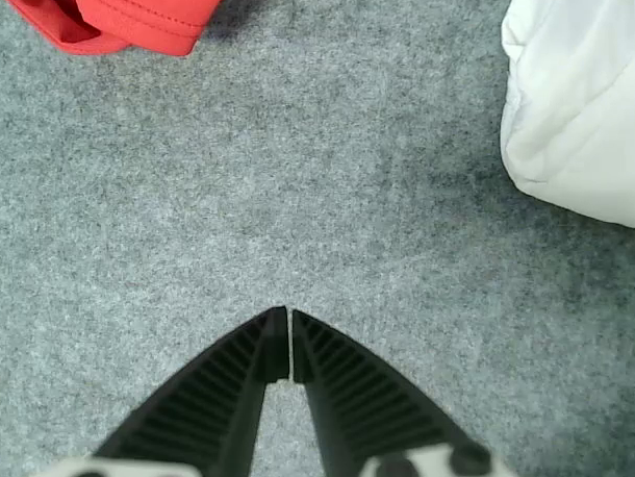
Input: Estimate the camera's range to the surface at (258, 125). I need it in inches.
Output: 9.0
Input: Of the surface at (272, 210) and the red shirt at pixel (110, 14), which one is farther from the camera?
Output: surface at (272, 210)
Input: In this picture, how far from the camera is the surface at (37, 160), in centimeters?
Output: 25.2
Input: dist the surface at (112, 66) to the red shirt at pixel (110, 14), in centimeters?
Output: 5.9
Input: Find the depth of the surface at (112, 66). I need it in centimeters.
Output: 24.0
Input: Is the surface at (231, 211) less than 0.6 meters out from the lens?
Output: Yes
